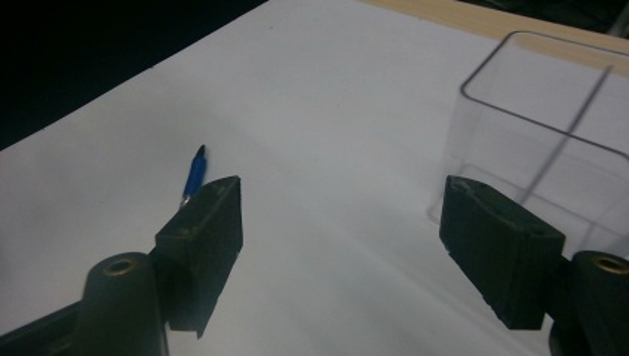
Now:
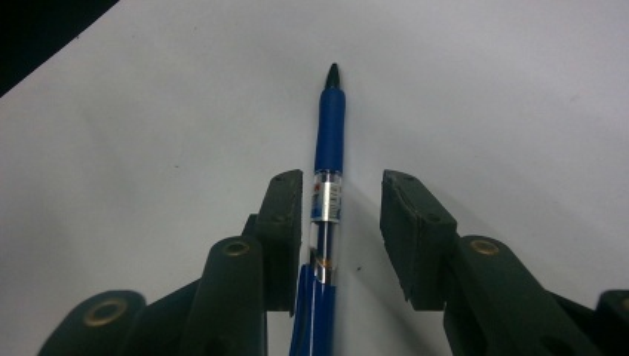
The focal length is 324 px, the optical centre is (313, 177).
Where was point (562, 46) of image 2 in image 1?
[310, 140]
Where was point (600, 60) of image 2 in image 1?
[323, 146]
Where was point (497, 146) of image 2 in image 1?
[275, 184]
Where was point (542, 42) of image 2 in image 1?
[302, 138]
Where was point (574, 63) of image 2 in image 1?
[314, 147]
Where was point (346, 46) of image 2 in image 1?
[210, 140]
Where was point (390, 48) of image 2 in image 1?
[233, 141]
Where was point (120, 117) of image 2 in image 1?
[63, 180]
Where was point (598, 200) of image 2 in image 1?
[313, 205]
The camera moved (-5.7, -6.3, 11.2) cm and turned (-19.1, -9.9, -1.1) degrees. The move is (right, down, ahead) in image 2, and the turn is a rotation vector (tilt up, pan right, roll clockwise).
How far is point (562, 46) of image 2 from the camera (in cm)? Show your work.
Match in image 1: (310, 140)
Lens distortion: small
With the camera's turn undone = (310, 140) rotated by (19.1, 9.9, 1.1) degrees = (372, 20)
Disparity in x = 372 - 562 = -190 px
Pixels from centre = 372 - 313 = 59 px
Depth = (focal length * move right - pixels from centre * move ahead) / disparity = (324 * (-5.7) - 59 * 11.2) / (-190) = (-1846.8 - 660.8) / (-190) = -2507.6 / (-190) = 13.2 cm
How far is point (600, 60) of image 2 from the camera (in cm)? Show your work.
Match in image 1: (323, 146)
Lens distortion: small
With the camera's turn undone = (323, 146) rotated by (19.1, 9.9, 1.1) degrees = (386, 27)
Disparity in x = 386 - 600 = -214 px
Pixels from centre = 386 - 313 = 73 px
Depth = (focal length * move right - pixels from centre * move ahead) / disparity = (324 * (-5.7) - 73 * 11.2) / (-214) = (-1846.8 - 817.6) / (-214) = -2664.4 / (-214) = 12.5 cm
